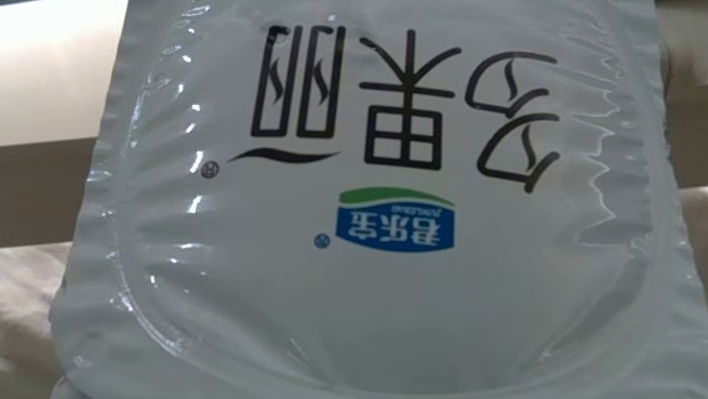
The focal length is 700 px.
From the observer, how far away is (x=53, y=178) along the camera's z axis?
1.675 feet

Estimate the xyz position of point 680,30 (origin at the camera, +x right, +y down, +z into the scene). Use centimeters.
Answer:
(26.1, -13.7, 58.1)

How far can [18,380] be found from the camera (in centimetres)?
80.5

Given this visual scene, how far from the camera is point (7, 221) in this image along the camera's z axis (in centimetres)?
53.3

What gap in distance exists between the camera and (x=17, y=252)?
82.0 cm

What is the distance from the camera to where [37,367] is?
783mm

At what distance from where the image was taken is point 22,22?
667mm

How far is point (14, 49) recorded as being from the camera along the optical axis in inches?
24.29

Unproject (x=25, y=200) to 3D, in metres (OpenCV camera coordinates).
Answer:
(-0.252, 0.001, 0.521)

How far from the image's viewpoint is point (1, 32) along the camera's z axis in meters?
0.650
